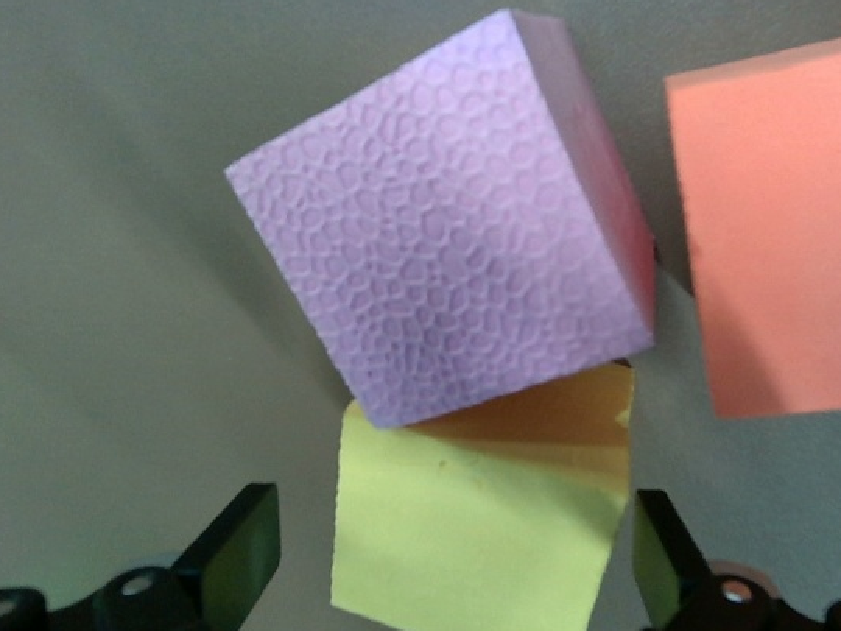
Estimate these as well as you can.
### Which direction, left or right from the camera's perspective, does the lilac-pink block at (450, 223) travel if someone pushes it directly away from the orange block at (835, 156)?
Left

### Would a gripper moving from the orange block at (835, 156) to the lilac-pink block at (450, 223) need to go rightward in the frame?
No

